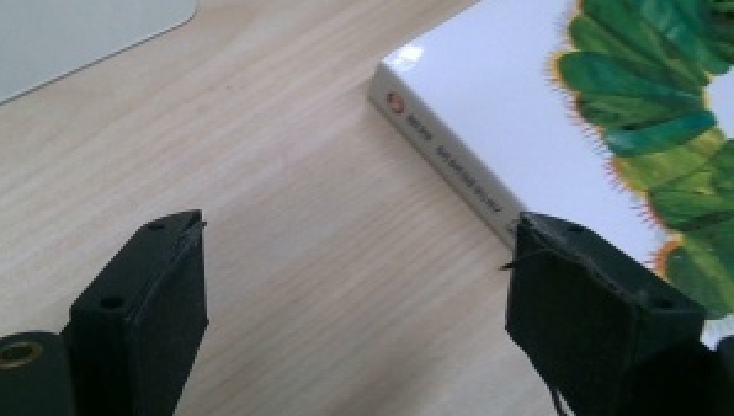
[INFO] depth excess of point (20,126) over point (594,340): 5.6cm
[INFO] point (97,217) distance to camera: 12.8cm
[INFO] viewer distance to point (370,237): 14.0cm
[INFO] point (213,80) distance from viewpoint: 15.5cm
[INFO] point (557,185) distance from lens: 14.6cm
